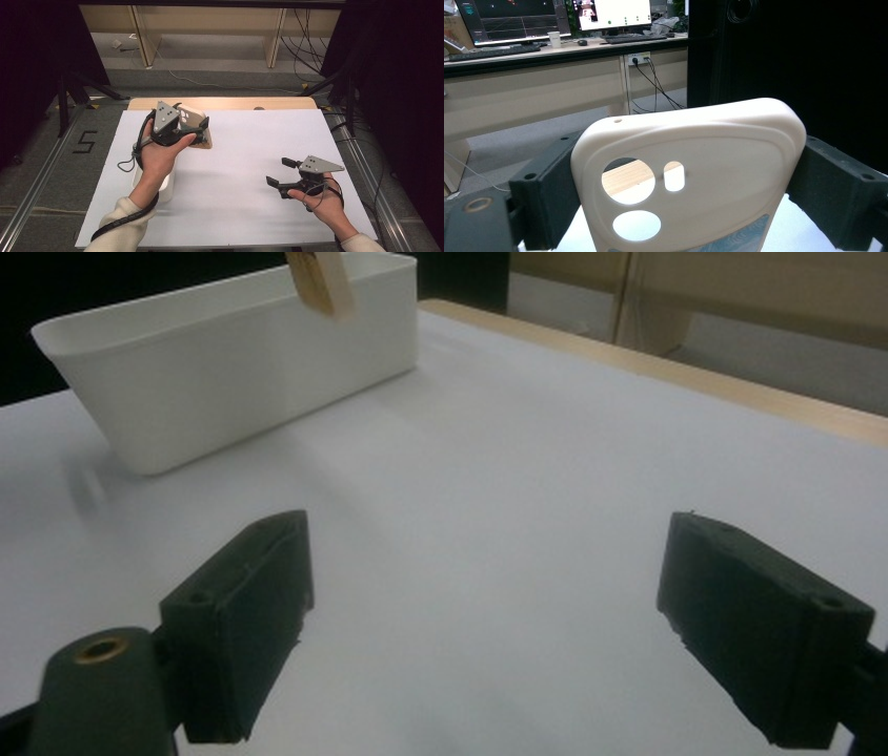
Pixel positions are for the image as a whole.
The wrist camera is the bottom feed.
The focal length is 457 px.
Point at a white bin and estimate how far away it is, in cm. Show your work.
Location: (242, 356)
Opposite edges: (82, 402), (416, 309)
Span in pixels = √((416 - 82)² + (402 - 309)²) = 347 px
Real span ≈ 26.1 cm
Depth = focal length × real span / span in pixels = 457 × 26.1 / 347 = 34.4 cm
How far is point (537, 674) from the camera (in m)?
0.198
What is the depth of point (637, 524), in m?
0.266
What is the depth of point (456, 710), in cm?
18.8
